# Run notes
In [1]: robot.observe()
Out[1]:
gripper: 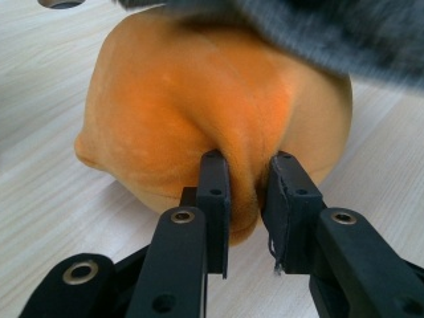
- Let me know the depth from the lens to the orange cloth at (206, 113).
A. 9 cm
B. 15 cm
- A
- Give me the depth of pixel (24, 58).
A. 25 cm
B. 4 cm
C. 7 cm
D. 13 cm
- A
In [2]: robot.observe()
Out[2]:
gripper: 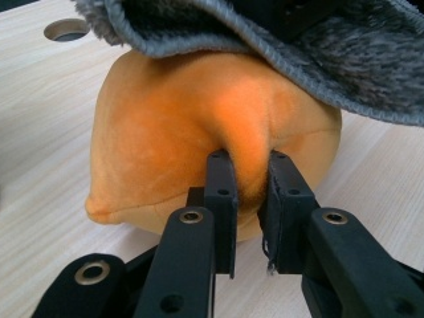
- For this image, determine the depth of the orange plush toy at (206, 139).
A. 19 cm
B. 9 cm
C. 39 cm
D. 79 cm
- B
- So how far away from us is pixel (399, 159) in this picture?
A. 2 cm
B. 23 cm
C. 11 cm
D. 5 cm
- B
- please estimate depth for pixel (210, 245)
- 6 cm
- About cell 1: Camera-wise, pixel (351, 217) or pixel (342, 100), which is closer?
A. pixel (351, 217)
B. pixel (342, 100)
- A
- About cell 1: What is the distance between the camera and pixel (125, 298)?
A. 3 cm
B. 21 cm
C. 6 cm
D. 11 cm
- C
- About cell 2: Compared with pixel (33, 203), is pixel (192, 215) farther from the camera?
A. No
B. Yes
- A
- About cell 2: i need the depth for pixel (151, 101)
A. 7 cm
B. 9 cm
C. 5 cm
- B
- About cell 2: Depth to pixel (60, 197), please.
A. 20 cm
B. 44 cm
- A
